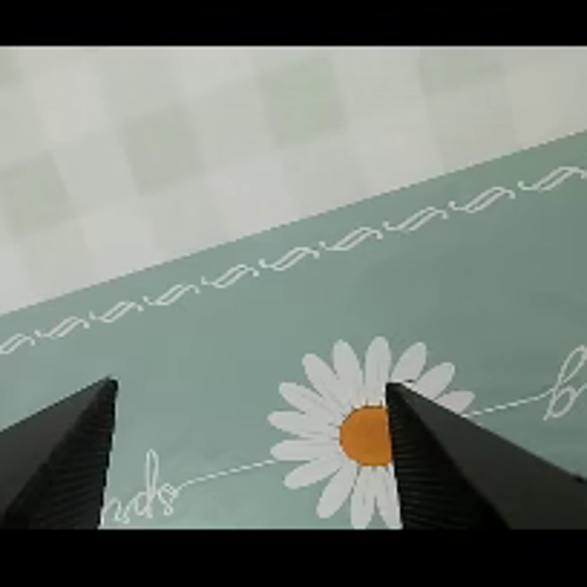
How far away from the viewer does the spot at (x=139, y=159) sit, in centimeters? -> About 36.4 cm from the camera.
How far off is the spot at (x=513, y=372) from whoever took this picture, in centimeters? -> 37.8 cm or so.
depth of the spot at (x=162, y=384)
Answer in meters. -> 0.396 m, roughly.
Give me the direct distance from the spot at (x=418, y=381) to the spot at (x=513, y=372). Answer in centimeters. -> Straight line: 5.0 cm.
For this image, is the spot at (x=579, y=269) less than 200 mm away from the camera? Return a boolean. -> False
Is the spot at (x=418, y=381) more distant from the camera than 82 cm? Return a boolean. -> False
